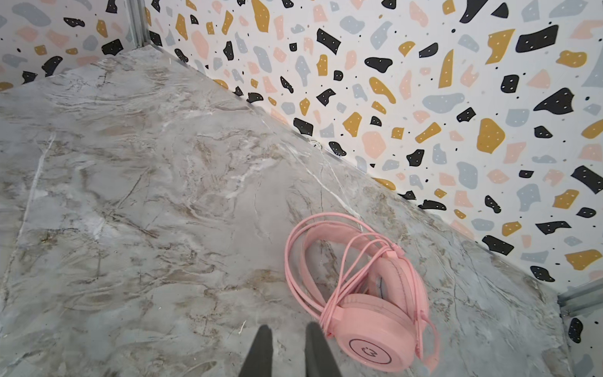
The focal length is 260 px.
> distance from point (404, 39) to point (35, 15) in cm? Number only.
75
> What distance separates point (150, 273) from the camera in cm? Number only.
35
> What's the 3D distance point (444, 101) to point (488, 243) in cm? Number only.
32
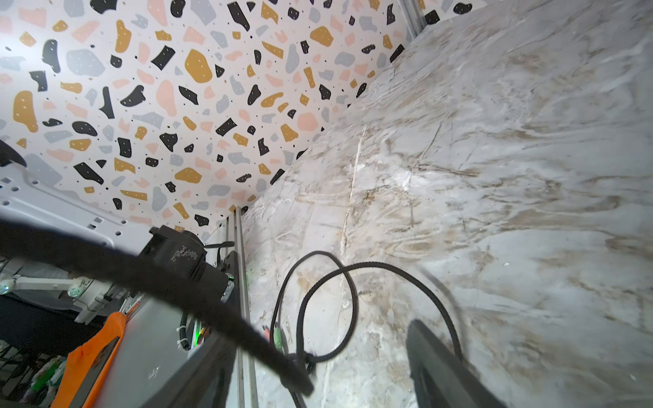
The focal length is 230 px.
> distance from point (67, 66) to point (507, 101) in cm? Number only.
80
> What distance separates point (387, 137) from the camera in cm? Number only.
41
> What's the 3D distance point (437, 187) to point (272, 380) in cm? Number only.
28
